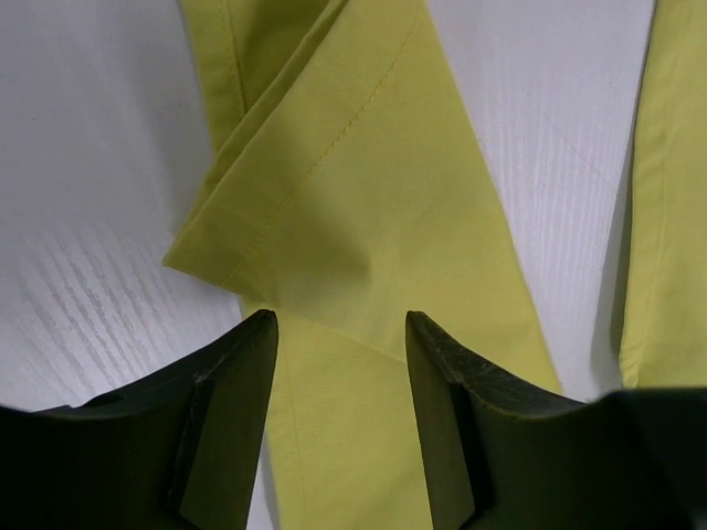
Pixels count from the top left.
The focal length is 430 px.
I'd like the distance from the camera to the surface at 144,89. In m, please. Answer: It's 0.120 m away.
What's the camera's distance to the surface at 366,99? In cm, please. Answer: Roughly 14.0 cm.
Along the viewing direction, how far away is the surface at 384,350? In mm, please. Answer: Depth: 189 mm.
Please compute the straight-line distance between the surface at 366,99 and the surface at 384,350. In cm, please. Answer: Best guess: 10.3 cm.
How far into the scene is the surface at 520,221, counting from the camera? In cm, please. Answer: I'd say 18.7 cm.
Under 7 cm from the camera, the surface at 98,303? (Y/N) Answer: N
